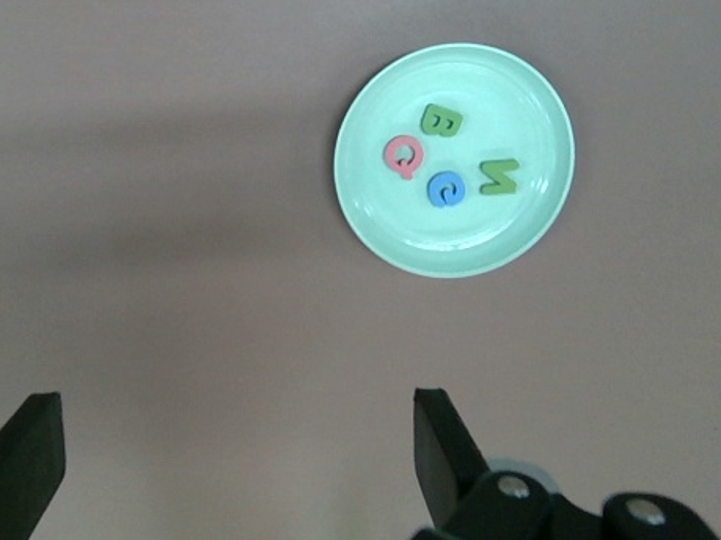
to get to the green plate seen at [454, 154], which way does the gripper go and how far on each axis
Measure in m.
right by 0.165, up by 0.041, forward by 0.362
